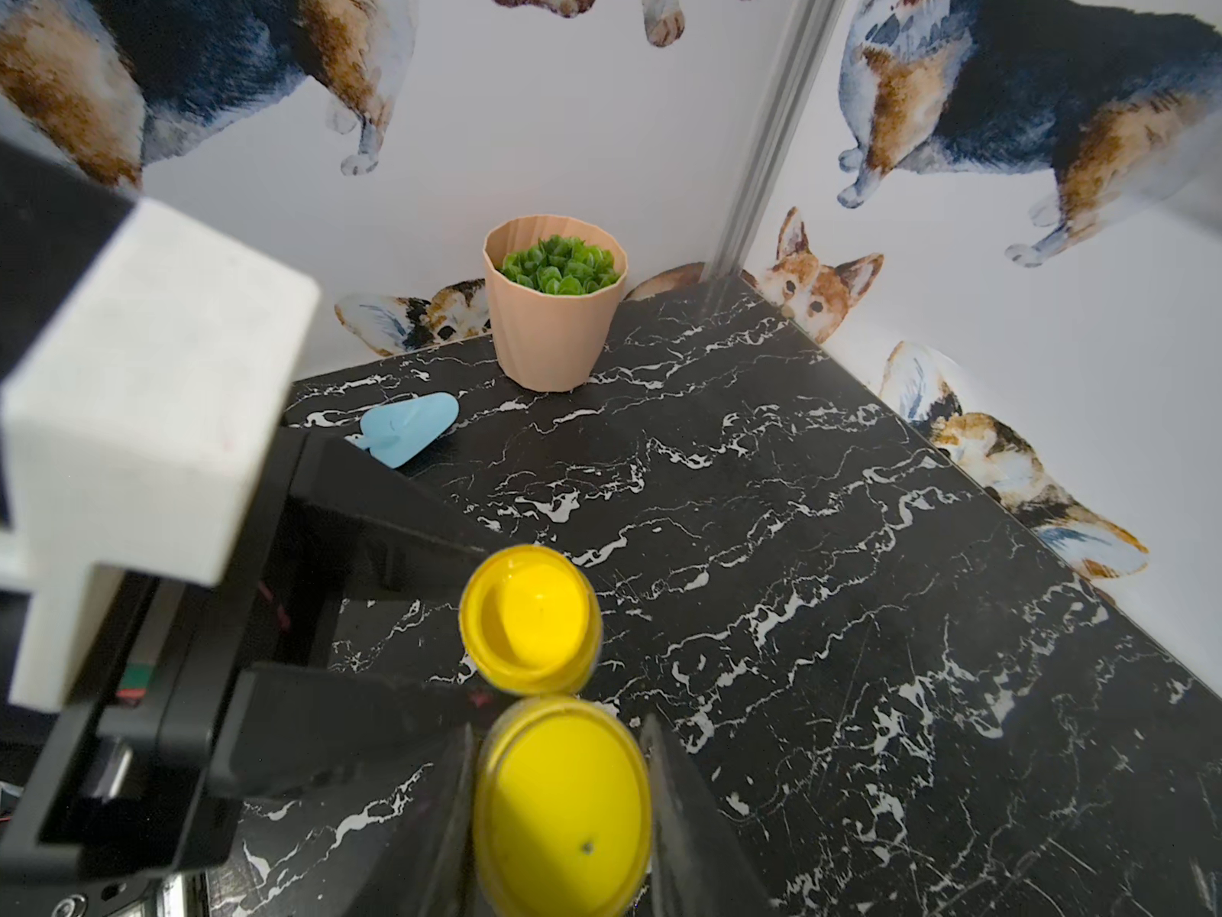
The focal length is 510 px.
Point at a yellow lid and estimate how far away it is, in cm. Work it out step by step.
Position in the image: (530, 609)
Opposite edges: (460, 623), (598, 615)
Size in the image = √((598 - 460)² + (623 - 615)²) = 138 px
Real size ≈ 3.1 cm
Depth = focal length × real size / size in the image = 510 × 3.1 / 138 = 11.5 cm
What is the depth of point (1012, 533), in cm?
49.1
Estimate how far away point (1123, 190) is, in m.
0.415
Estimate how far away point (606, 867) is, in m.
0.082
